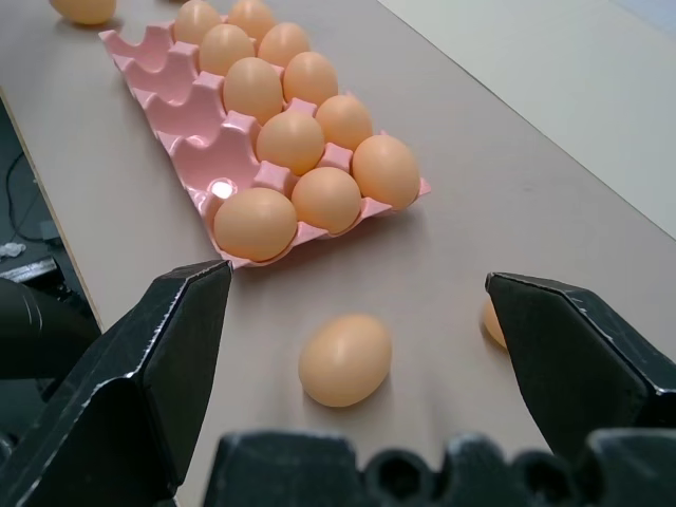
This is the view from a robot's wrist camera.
(1) I need the actual distance from the point at (523, 334) to the point at (236, 127), not the on-screen one. Report lengths in inches.
Solution: 8.6 inches
(2) Along the viewing direction, how far away is the point at (621, 331)? Report lengths in inches.
Solution: 2.6 inches
(3) Using depth, how far is the point at (265, 241) from the point at (258, 319)? Report lengths in inches.
Solution: 1.7 inches
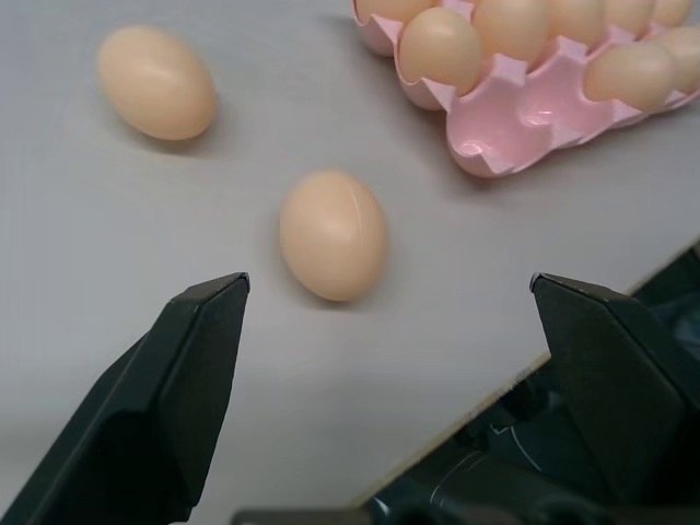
(4) I need the actual distance from the point at (671, 20) to the point at (518, 102), not the on-screen one. Report lengths in inches.
Solution: 5.9 inches
(5) Along the viewing direction, how far away is the point at (325, 26)? Report lengths in inches.
Solution: 9.4 inches
(6) Using depth, how far is the point at (181, 44) from the point at (325, 26)? Report lengths in inches.
Solution: 3.9 inches
